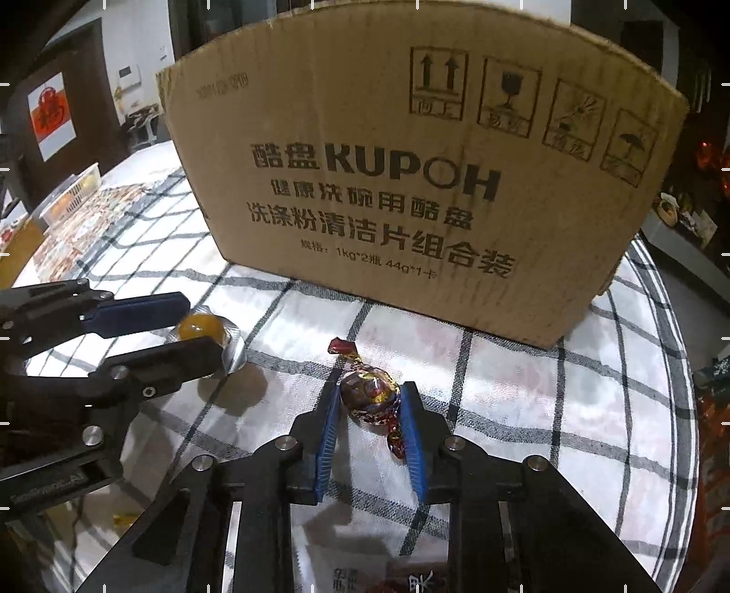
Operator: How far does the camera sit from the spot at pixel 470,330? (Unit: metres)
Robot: 0.153 m
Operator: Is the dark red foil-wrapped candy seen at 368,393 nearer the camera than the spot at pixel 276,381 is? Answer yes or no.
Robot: yes
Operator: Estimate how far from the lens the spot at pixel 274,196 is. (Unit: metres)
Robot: 0.123 m
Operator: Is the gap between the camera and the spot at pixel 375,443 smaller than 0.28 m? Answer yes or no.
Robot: yes
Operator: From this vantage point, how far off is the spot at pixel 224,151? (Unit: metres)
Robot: 0.107 m
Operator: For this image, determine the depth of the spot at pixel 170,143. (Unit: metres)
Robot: 0.580 m
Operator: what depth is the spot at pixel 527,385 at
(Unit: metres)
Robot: 0.130 m
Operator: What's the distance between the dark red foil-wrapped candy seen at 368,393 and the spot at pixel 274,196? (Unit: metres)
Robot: 0.102 m
